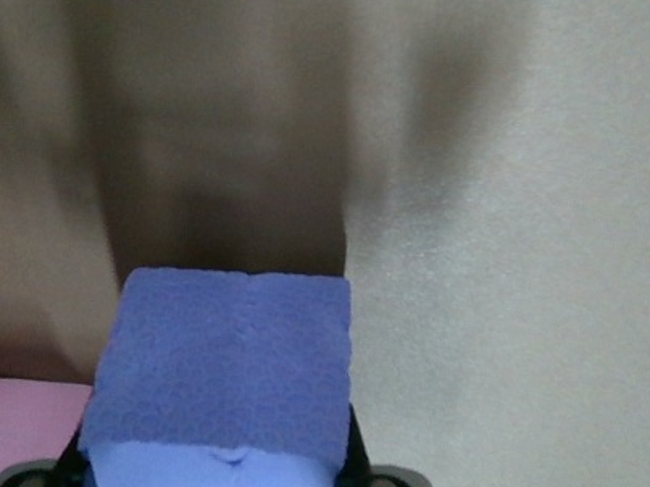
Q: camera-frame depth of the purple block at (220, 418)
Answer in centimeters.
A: Close to 12.8 centimeters.
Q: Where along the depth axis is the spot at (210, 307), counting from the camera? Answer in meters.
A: 0.152 meters, roughly.
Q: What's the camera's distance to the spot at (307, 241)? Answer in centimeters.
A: Maybe 16.9 centimeters.
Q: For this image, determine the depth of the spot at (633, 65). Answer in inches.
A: Approximately 5.5 inches.
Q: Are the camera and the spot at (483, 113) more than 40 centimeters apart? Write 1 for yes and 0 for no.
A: 0
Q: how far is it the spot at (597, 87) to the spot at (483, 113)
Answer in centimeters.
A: They're about 2.5 centimeters apart.
